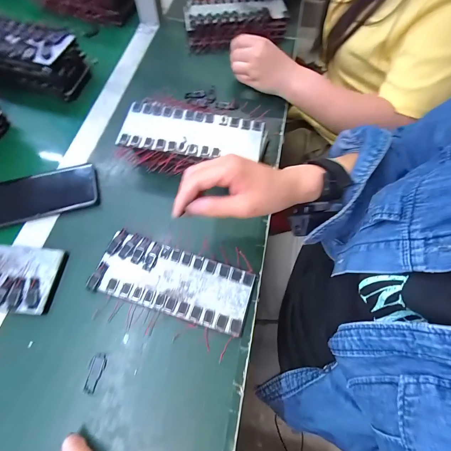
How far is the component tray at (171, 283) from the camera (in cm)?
33.7
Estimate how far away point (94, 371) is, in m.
0.294
